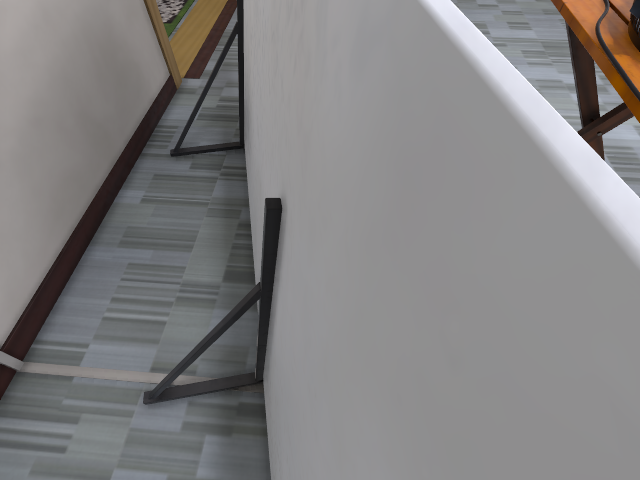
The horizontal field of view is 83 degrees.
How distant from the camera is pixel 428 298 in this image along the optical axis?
11.5 centimetres

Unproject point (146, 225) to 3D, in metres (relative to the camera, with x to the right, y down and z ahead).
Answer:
(-0.632, -0.053, 1.312)

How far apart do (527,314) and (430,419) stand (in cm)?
6.0

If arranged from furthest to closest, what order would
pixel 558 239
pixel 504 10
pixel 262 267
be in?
1. pixel 504 10
2. pixel 262 267
3. pixel 558 239

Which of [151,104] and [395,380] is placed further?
[151,104]

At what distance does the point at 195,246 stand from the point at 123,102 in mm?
683

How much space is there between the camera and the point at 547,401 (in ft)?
0.236

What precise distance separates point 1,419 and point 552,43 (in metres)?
2.949

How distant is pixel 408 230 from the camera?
12.6 cm

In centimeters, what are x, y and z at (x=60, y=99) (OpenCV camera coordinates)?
(-80.1, -43.3, 111.1)

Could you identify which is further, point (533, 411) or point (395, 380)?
point (395, 380)

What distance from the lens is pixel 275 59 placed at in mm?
452

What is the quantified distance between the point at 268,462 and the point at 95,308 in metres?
0.702

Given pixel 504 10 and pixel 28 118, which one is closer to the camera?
pixel 28 118

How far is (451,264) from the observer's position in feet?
0.334

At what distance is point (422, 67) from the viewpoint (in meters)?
0.112

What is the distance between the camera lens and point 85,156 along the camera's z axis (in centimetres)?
123.4

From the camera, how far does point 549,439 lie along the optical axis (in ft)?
0.235

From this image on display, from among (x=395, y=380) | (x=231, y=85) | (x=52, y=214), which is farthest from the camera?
(x=231, y=85)

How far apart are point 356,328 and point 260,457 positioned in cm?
86.0

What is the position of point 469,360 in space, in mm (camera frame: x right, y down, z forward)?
(40, 32, 96)

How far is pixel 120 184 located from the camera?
1.418 m

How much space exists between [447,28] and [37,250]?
1298 millimetres
